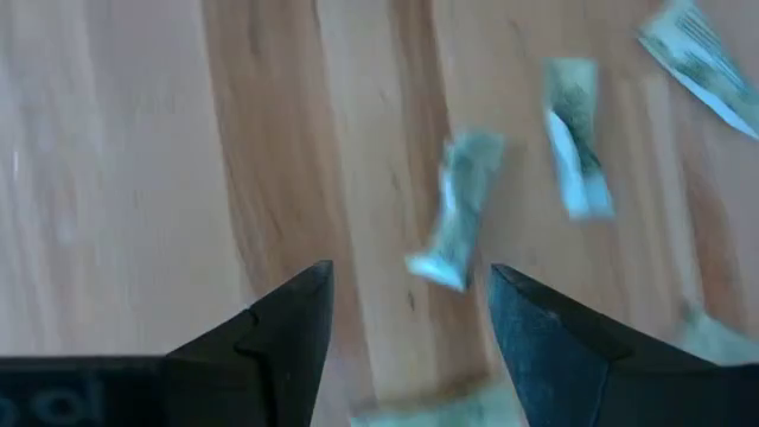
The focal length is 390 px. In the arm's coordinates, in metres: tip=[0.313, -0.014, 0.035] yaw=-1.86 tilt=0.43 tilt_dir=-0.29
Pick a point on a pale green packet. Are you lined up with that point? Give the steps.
Pale green packet: at (571, 72)
Where the gripper would land: (409, 275)
Offset right in the image ≈ 0.062 m
Offset up in the image ≈ 0.077 m
Image right, in the arm's axes = (cos(yaw), sin(yaw)) = (cos(-1.86), sin(-1.86)) = (-0.285, -0.958)
Image up, in the arm's axes = (-sin(yaw), cos(yaw)) = (0.958, -0.285)
Move = offset right * image right + offset up * image up = 0.062 * (-0.285, -0.958) + 0.077 * (0.958, -0.285) = (0.056, -0.081) m
New position = tip + move = (0.313, -0.014) + (0.056, -0.081) = (0.369, -0.095) m
Length of the move = sqrt(0.056^2 + (-0.081)^2) = 0.098 m
Lined up (within 0.02 m)? 0.098 >= 0.02, so no
